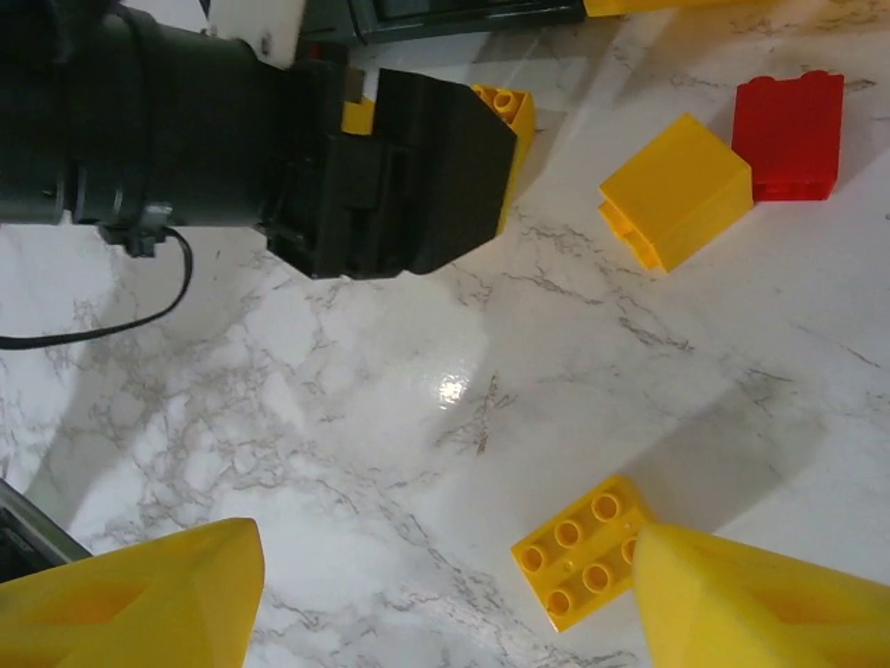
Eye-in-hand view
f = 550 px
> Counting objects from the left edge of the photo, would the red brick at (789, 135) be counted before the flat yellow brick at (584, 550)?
No.
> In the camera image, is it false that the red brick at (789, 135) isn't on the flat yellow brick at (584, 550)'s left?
No.
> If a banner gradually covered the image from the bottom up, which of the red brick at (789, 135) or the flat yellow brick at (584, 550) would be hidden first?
The flat yellow brick.
